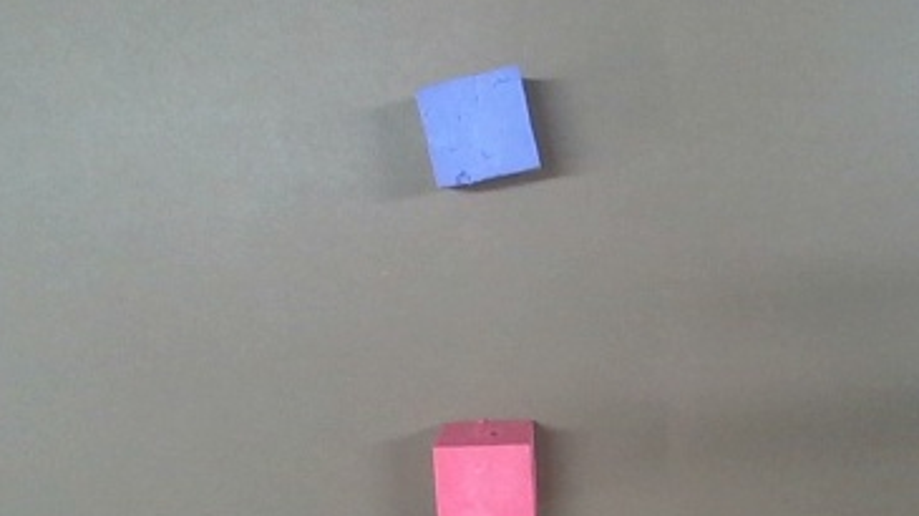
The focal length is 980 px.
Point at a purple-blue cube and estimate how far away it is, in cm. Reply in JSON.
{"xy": [479, 129], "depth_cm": 56.4}
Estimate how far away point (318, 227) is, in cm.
63.3
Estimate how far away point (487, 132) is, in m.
0.564
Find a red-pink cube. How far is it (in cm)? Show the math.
Pixel: (484, 482)
Edge pixels: (434, 480), (537, 480)
Size in the image = 537 - 434 = 103 px
Real size ~ 6.3 cm
Depth = focal length * real size / size in the image = 980 * 6.3 / 103 = 59.9 cm
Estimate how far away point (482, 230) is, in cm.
63.1
